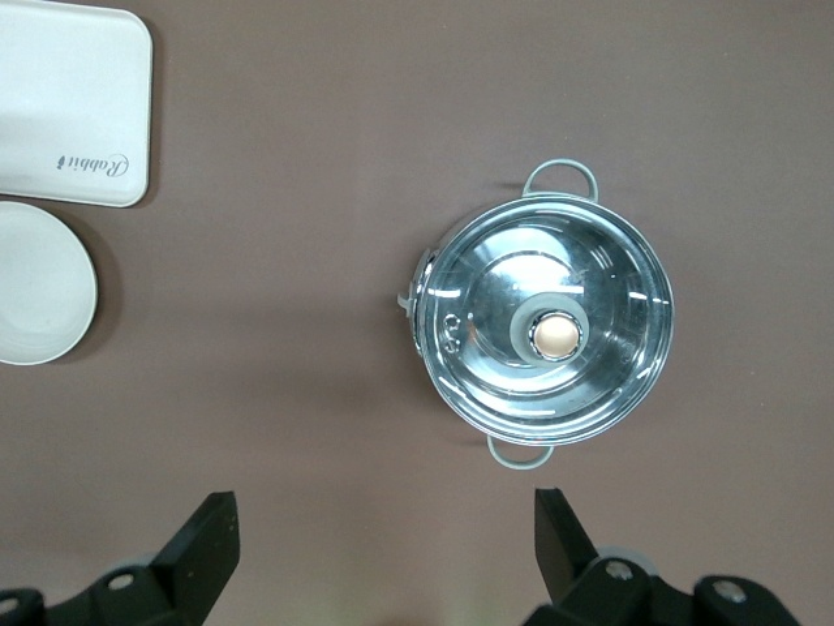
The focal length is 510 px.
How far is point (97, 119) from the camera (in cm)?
59.5
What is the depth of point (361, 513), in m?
0.66
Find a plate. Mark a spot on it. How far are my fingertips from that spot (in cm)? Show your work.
Where the fingertips would meet: pixel (386, 498), depth: about 16.4 cm
Plate: pixel (47, 274), depth: about 62.2 cm
Forward = object depth - fingertip depth = 62.2 - 16.4 = 45.8 cm
Right of the fingertips: about -45.3 cm
Down from the fingertips: about -11.0 cm
Straight-line distance = sqrt(forward^2 + right^2 + down^2) = sqrt(45.8^2 + (-45.3)^2 + (-11.0)^2) = 65.4 cm
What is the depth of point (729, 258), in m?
0.59
